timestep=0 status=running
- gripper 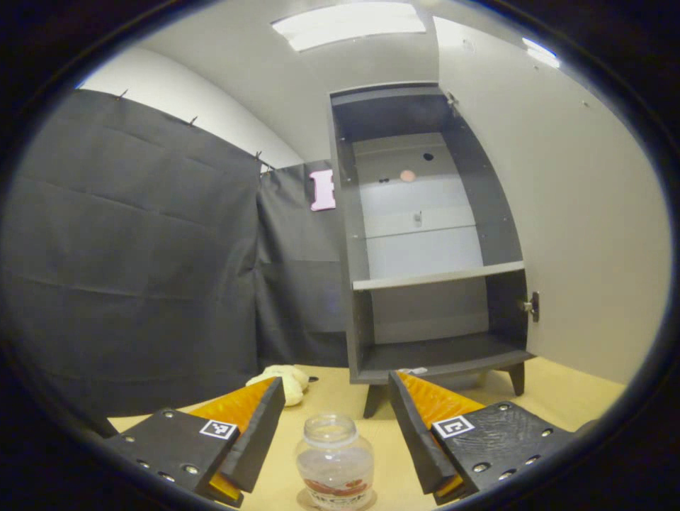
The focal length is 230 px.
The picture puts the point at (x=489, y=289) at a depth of 66.5 cm.
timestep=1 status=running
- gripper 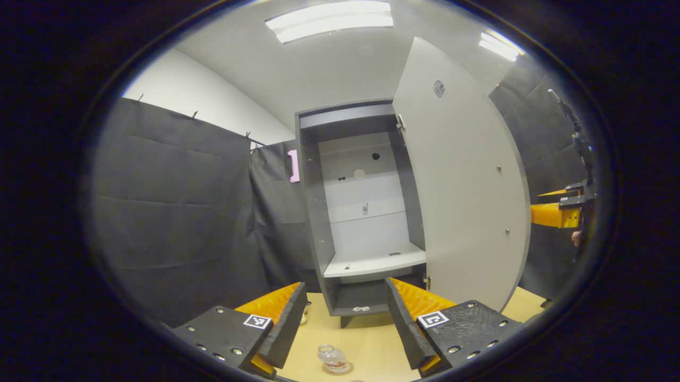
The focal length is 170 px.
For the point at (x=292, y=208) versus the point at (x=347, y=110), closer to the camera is the point at (x=347, y=110).
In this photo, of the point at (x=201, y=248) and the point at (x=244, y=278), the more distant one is the point at (x=244, y=278).
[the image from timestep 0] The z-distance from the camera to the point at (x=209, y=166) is 112.8 cm.
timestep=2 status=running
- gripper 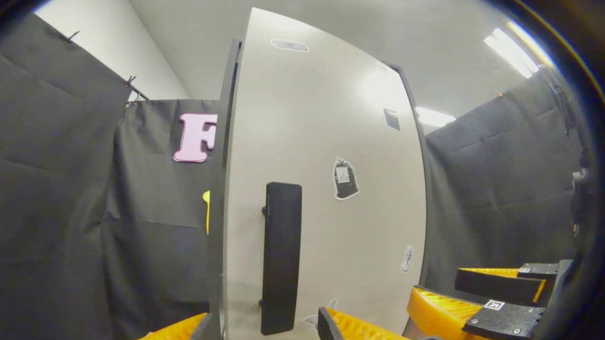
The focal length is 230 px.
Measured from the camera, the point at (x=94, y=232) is 52.3 cm away.
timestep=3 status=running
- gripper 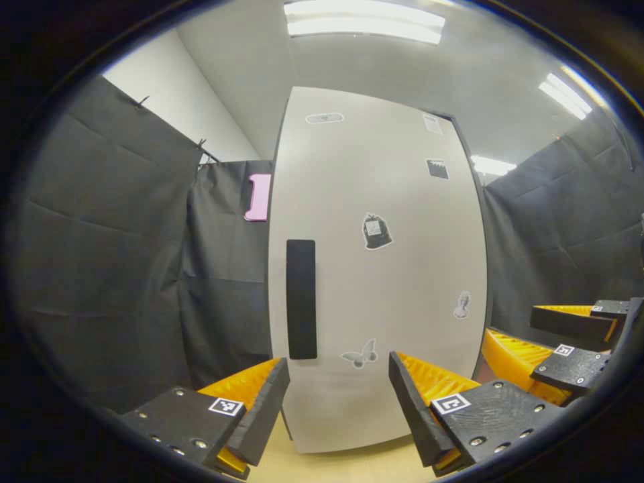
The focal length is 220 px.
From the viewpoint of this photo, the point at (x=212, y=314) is 73.2 cm away.
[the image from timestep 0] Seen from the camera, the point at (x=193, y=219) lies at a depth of 95.7 cm.
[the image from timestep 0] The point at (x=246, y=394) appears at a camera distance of 11.7 cm.
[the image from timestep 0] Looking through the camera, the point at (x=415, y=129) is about 77.8 cm away.
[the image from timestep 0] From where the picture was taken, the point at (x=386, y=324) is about 74.7 cm away.
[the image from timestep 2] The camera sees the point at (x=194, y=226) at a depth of 74.5 cm.
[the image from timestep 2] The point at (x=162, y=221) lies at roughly 69.5 cm from the camera.
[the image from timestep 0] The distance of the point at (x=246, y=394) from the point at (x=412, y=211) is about 76.3 cm.
